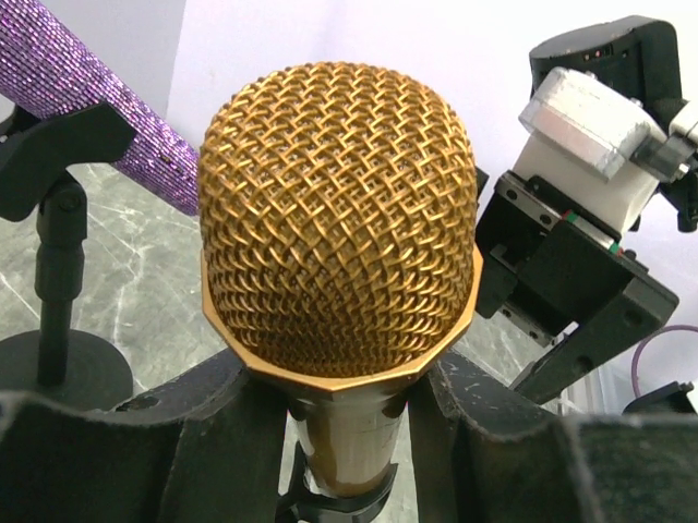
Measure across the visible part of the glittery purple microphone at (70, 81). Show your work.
True span ≈ 3.6 cm
Edge pixels: (47, 117), (90, 52)
Span in the image = √((90 - 47)² + (117 - 52)²) = 78 px
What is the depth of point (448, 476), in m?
0.063
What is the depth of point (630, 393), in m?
0.677
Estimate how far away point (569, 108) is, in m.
0.173
